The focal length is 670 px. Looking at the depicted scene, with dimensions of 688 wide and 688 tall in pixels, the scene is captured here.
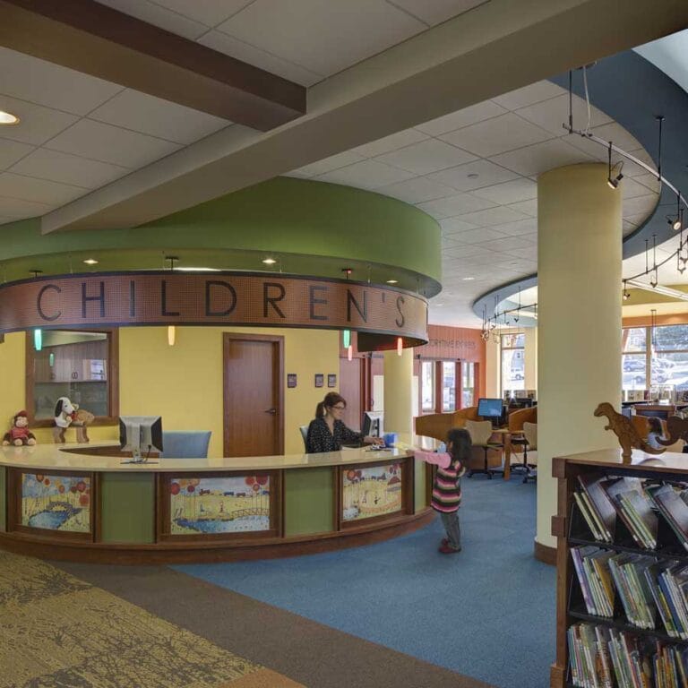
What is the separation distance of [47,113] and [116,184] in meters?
1.29

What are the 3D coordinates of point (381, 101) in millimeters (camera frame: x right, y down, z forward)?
(196, -1277, 3514)

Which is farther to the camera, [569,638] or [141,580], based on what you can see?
[141,580]

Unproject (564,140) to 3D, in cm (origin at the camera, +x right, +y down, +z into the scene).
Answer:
(171, -157, 515)

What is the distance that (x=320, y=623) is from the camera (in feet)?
14.5

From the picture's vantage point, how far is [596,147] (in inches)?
210

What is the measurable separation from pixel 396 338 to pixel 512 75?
5.24 meters

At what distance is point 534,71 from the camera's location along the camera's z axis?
3129 millimetres

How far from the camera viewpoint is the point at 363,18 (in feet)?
10.0

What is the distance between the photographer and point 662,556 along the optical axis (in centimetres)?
296

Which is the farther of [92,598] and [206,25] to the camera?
[92,598]

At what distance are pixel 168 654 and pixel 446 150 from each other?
4.07 meters

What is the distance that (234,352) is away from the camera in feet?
34.3

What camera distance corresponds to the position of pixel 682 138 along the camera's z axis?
16.3 ft

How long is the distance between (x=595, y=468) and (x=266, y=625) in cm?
238

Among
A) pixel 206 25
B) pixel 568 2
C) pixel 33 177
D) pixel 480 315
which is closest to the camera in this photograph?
pixel 568 2

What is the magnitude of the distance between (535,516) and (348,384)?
26.3ft

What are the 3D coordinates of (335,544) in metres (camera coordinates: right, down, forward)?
(-0.08, 1.88, 6.26)

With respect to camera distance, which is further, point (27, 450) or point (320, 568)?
point (27, 450)

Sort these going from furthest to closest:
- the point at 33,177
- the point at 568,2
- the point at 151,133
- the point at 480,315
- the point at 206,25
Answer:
the point at 480,315, the point at 33,177, the point at 151,133, the point at 206,25, the point at 568,2

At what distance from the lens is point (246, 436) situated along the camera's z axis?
10.6 metres

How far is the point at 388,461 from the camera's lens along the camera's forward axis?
668 centimetres

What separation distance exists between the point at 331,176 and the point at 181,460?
3.04m
